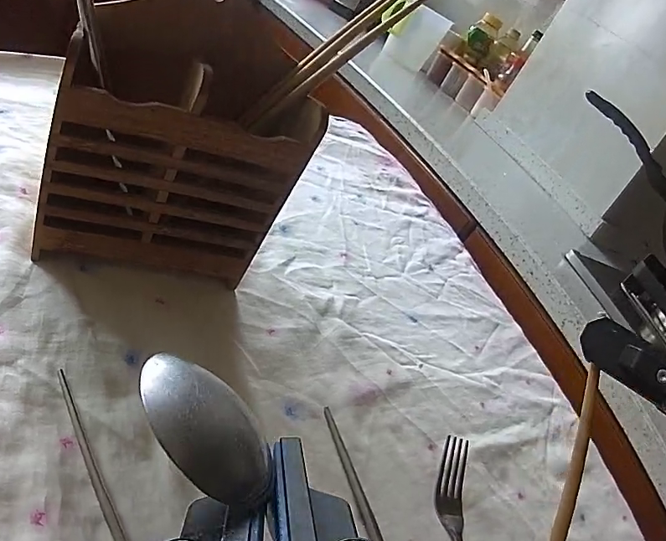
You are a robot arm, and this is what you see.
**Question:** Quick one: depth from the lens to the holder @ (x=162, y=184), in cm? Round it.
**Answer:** 28 cm

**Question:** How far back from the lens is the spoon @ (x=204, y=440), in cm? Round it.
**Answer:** 9 cm

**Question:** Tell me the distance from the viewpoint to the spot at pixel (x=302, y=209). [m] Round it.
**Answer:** 0.48 m

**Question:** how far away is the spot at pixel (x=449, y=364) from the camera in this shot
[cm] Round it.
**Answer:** 42 cm

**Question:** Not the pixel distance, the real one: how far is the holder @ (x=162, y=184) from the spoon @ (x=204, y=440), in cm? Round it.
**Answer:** 21 cm

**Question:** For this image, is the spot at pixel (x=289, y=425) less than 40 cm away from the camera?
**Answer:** yes

